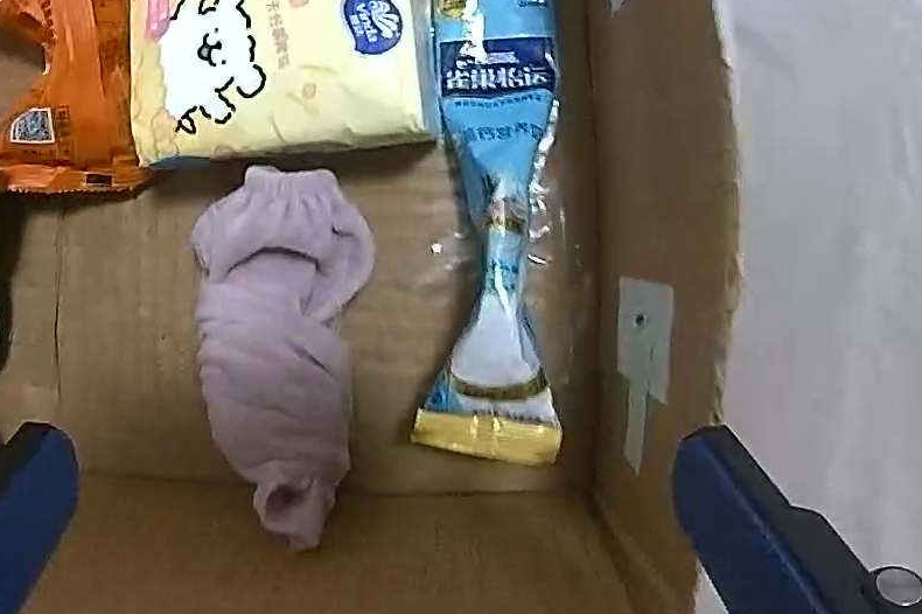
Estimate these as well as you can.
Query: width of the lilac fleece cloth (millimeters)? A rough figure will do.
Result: 47 millimeters
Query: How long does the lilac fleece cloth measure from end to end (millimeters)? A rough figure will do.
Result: 106 millimeters
